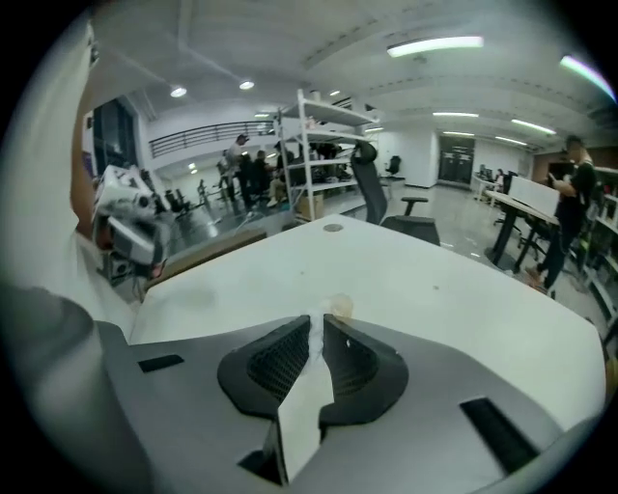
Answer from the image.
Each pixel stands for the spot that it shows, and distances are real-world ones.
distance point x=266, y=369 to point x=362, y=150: 44 inches
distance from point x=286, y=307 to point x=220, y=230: 99 inches
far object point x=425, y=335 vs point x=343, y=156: point x=343, y=156
